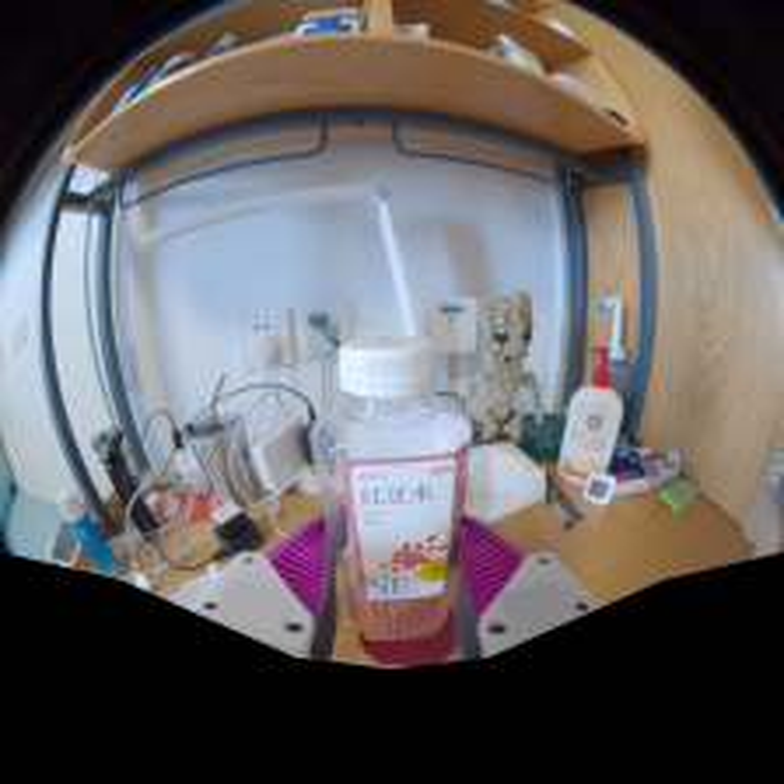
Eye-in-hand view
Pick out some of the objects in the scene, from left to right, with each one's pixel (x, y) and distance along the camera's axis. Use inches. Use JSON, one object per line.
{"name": "black power adapter", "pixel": [232, 526], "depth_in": 10.8}
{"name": "wall socket", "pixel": [260, 341], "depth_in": 16.1}
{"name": "wall socket", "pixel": [313, 344], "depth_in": 17.2}
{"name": "wall socket", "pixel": [449, 323], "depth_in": 17.1}
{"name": "white tissue pack", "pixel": [505, 481], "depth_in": 12.7}
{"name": "robot figurine", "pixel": [509, 320], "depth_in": 13.2}
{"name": "white pump bottle", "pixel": [593, 414], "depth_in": 12.7}
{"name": "blue bottle", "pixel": [617, 355], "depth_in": 14.9}

